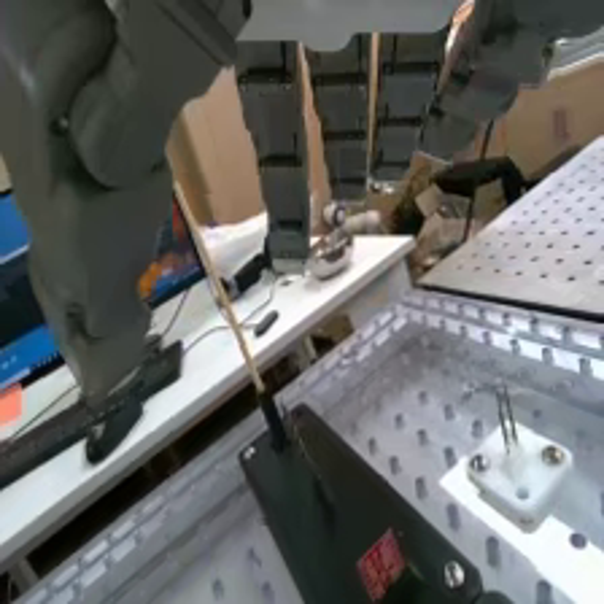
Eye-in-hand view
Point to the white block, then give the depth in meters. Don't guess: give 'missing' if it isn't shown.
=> (x=519, y=478), 0.187 meters
